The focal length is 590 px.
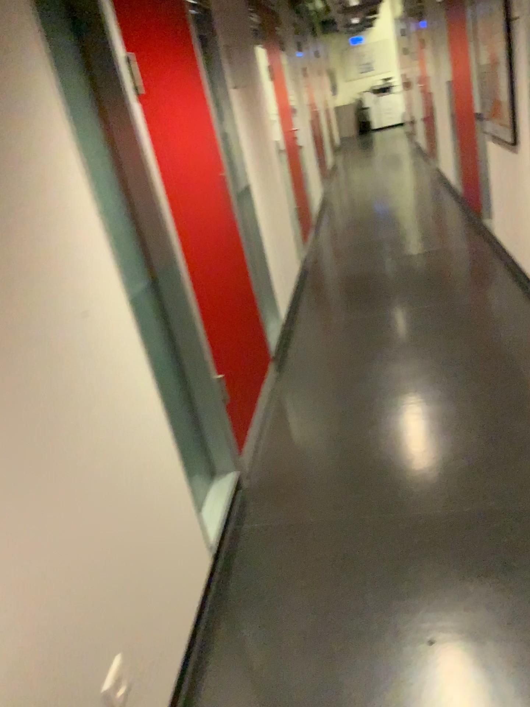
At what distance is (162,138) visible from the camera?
2.11 meters

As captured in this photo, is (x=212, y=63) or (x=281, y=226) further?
(x=281, y=226)

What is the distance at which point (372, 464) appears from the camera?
2365 mm

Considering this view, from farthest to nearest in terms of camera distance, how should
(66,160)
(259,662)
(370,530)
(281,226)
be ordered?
1. (281,226)
2. (370,530)
3. (259,662)
4. (66,160)

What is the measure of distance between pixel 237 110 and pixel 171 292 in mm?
1867

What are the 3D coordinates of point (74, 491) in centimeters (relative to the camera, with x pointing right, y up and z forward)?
(-39, -30, 122)

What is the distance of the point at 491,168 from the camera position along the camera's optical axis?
3.89 meters

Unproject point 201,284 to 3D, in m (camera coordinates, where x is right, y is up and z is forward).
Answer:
(-0.24, 0.24, 2.30)

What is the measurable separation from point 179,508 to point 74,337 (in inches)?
27.9

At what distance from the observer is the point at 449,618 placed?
1.64m

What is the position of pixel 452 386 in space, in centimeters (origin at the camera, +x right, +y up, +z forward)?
(89, -19, 277)

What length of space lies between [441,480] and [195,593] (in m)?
0.98

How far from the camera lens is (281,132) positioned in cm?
498

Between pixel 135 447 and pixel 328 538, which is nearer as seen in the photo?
pixel 135 447

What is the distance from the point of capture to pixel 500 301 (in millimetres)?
3406

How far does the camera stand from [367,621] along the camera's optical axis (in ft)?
5.55

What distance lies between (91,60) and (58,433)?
119cm

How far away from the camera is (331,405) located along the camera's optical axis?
2.86 metres

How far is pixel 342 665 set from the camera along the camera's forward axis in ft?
5.21

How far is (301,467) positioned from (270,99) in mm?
3334

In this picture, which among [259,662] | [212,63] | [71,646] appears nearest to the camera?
[71,646]

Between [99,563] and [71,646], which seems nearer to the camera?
[71,646]

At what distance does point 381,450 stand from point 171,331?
100cm
